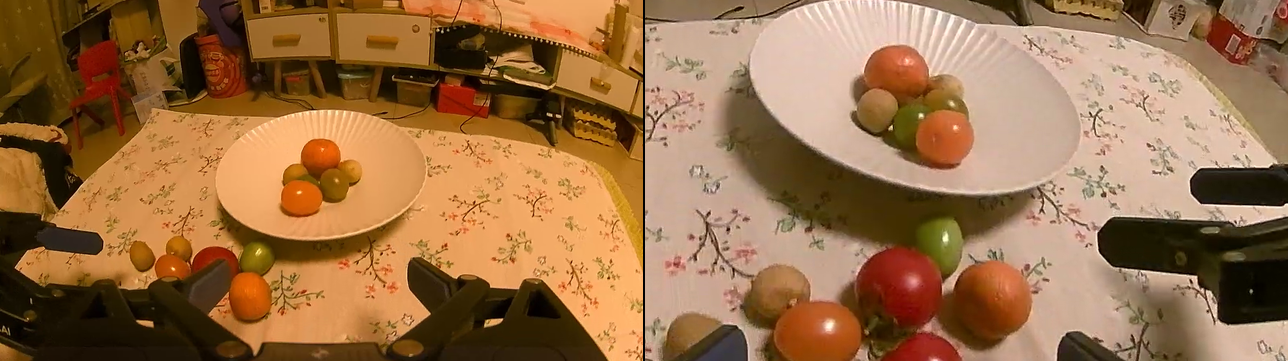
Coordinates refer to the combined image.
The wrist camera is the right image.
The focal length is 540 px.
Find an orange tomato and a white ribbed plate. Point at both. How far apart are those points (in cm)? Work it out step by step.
Orange tomato: pixel (816, 335), depth: about 20.9 cm
White ribbed plate: pixel (811, 65), depth: about 33.6 cm
Gap across the image: about 14.6 cm
Depth gap = 33.6 - 20.9 = 12.7 cm
Total distance = sqrt(gap across the image^2 + depth gap^2) = sqrt(14.6^2 + 12.7^2) = 19.4 cm
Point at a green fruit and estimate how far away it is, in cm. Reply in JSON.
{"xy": [939, 243], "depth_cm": 25.9}
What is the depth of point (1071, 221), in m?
0.319
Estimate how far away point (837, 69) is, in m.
0.351
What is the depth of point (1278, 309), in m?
0.117
